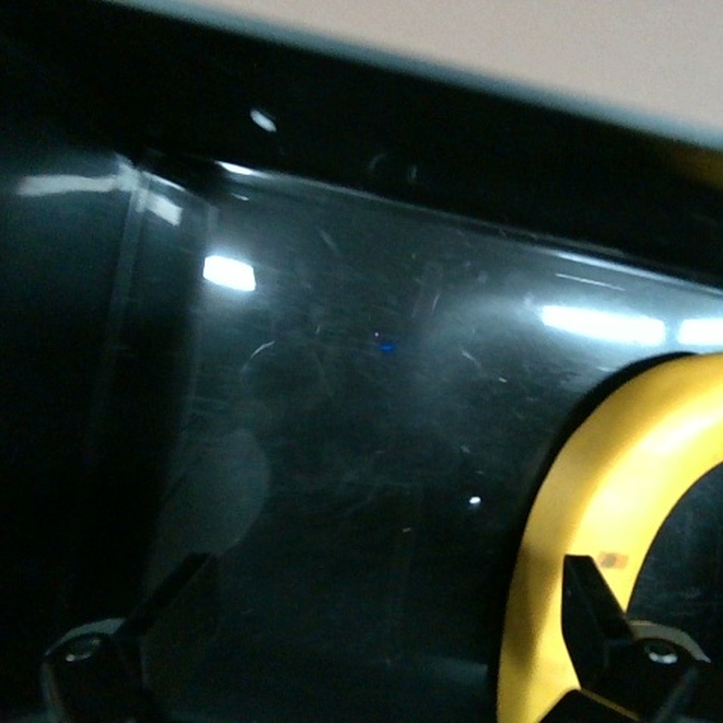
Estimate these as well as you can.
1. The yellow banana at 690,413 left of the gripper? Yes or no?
no
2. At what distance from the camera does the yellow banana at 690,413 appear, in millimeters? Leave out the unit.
195
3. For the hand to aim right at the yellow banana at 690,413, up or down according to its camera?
up
